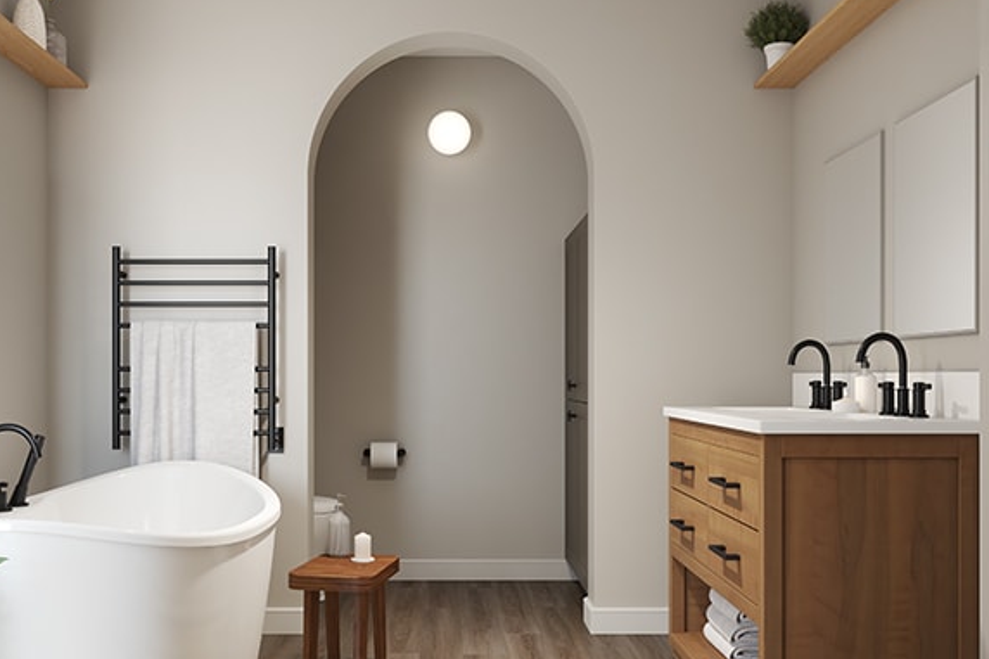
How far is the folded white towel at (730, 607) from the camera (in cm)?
350.2
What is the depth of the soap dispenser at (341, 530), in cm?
491.4
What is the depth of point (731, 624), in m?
3.391
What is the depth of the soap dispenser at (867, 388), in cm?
325.6
